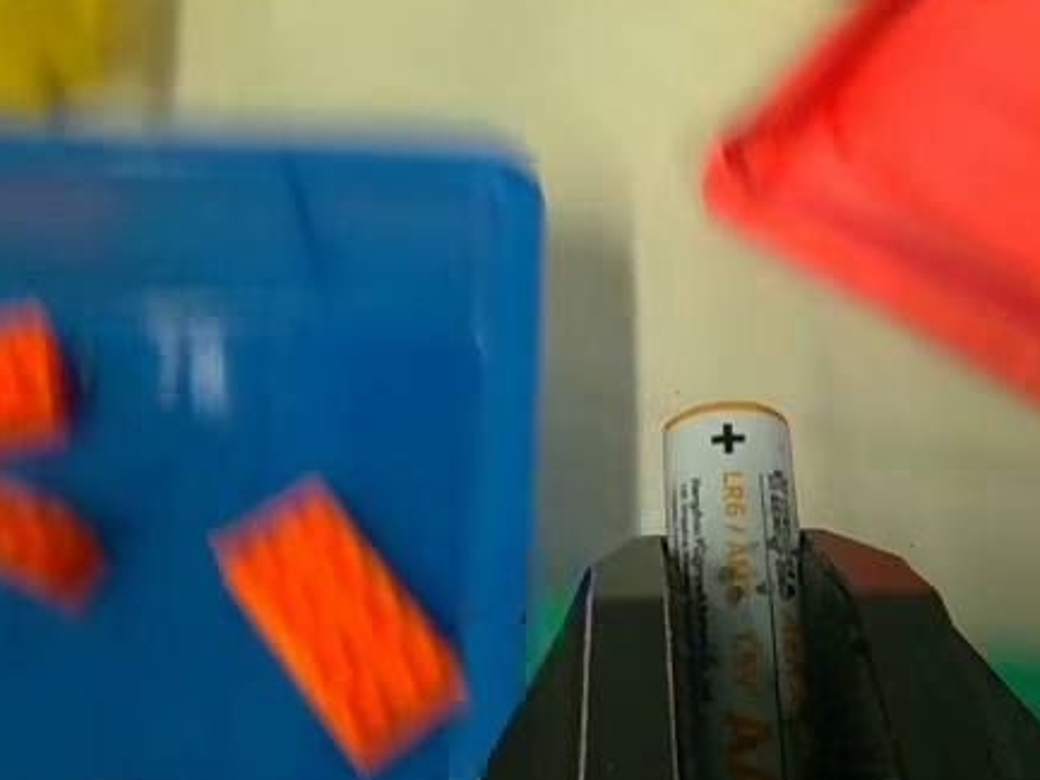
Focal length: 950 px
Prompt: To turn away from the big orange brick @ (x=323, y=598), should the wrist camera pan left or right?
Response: Right.

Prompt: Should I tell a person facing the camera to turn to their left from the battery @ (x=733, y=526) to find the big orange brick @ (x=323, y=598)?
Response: No.

